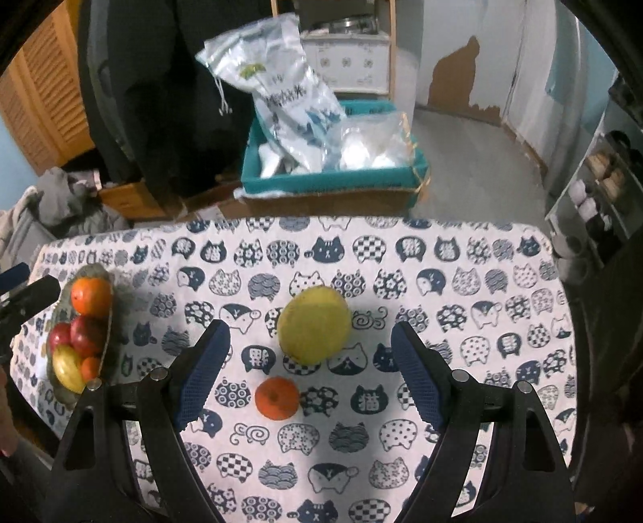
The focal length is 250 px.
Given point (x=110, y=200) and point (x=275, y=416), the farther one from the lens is point (x=110, y=200).
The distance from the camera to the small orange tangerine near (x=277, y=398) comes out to 196 mm.
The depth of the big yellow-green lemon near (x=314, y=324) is 217 mm.
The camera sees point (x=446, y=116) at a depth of 1172 mm.
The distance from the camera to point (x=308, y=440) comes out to 204 mm.
